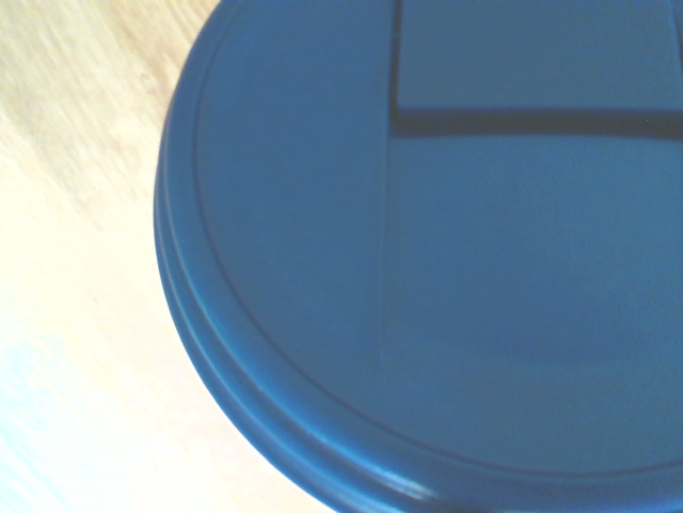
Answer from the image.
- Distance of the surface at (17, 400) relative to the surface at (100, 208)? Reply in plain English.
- It comes to 13.2 cm.
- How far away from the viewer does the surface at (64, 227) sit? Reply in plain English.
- Looks like 32.0 cm.
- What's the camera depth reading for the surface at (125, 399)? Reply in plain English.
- About 38.5 cm from the camera.
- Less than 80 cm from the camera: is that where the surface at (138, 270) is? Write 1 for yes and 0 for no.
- 1
